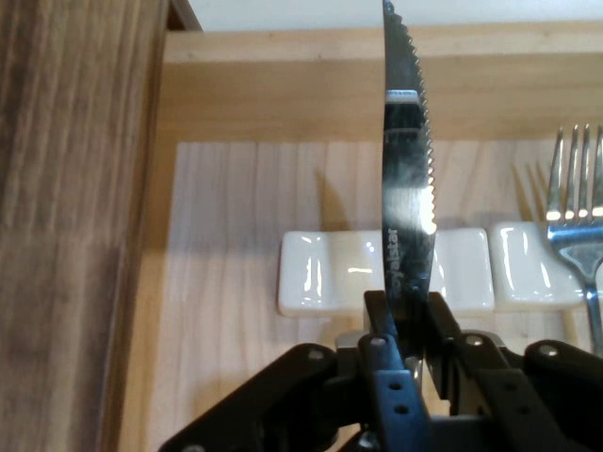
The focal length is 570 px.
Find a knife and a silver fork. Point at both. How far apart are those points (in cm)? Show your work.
Knife: at (407, 190), depth ≈ 17.1 cm
Silver fork: at (575, 211), depth ≈ 27.1 cm
Offset across the image ≈ 9.7 cm
Depth offset = 27.1 - 17.1 = 10.0 cm
Distance = √(offset across the image² + depth offset²) = √(9.7² + 10.0²) = 13.9 cm
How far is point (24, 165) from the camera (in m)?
0.22
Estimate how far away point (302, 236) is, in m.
0.30
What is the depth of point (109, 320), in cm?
20.1
